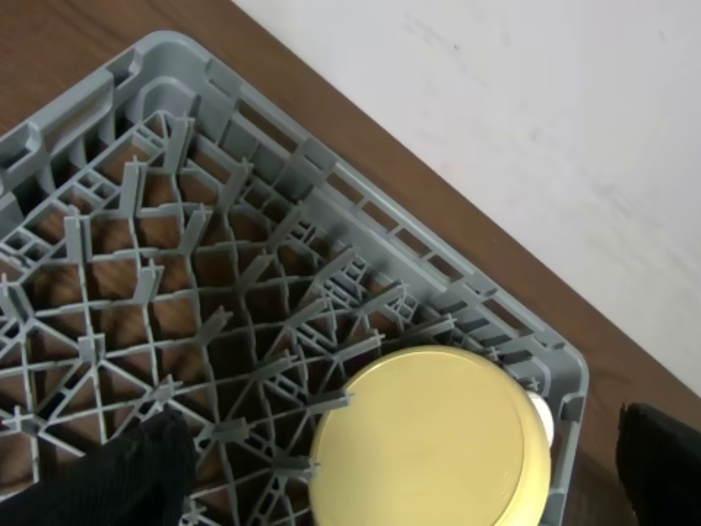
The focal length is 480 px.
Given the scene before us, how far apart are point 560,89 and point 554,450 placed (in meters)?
0.34

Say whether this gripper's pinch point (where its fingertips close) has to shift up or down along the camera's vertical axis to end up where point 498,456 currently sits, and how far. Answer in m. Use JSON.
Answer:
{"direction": "down", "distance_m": 0.098}

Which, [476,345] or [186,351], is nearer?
[186,351]

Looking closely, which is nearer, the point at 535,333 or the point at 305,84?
the point at 535,333

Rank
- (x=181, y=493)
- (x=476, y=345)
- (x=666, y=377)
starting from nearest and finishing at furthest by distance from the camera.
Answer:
(x=181, y=493)
(x=476, y=345)
(x=666, y=377)

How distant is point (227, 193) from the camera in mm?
427

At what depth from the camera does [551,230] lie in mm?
578

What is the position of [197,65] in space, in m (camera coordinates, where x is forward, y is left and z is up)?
(0.395, 0.121, 0.159)

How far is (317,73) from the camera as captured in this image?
22.25 inches

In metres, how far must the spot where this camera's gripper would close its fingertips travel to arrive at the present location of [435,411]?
0.27

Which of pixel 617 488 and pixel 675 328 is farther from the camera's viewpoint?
pixel 675 328

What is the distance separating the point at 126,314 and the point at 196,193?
0.12 meters

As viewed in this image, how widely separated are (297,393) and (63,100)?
0.896 feet

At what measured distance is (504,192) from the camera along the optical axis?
1.861ft

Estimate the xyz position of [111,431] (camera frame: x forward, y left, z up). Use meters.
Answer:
(0.351, 0.167, -0.119)

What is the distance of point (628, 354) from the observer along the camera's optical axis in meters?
0.64

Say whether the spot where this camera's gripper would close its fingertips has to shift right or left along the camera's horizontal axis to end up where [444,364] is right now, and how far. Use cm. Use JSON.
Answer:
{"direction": "right", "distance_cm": 6.7}

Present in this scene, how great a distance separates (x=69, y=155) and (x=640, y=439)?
0.41 meters

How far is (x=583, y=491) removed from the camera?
0.52 m

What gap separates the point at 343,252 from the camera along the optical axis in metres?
0.46

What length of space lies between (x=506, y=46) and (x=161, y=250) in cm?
36.3

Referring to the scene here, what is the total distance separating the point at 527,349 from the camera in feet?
1.57

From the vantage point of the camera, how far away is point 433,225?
0.56 metres

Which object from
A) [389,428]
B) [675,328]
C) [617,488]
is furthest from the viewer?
[675,328]

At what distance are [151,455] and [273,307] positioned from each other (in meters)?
0.35

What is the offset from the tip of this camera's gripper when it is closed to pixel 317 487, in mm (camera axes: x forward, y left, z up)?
(251, 32, -128)

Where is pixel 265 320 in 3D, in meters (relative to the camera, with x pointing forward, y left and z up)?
(0.428, 0.073, -0.051)
